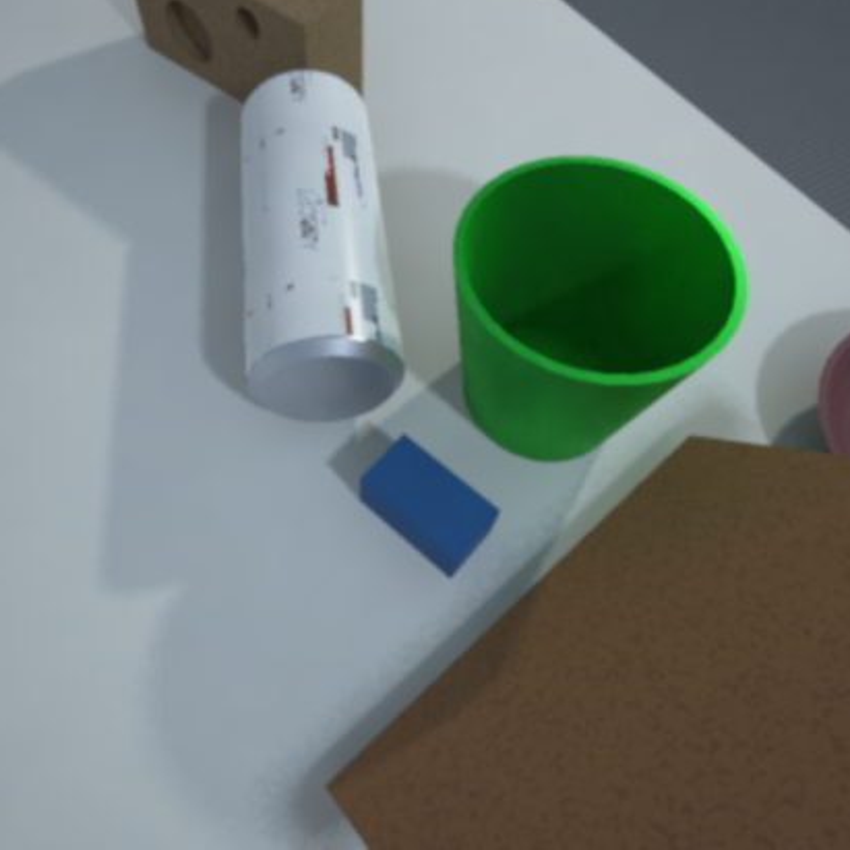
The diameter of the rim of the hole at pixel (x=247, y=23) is 1.5cm.
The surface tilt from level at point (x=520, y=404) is 81 deg.
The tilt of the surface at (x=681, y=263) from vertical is 9 deg.
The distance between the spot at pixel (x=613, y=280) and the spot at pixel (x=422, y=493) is 10.0cm.
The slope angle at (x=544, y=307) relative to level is 81 deg.
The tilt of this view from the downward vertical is 27 deg.
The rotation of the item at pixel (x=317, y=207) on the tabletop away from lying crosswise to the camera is 82 deg.
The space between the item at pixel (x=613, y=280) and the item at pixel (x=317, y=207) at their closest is 1.9cm.
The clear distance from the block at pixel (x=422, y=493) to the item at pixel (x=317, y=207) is 1.5cm.
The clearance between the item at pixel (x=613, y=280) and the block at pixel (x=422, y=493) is 2.3cm.
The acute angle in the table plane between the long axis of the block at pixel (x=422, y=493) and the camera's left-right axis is 40 deg.
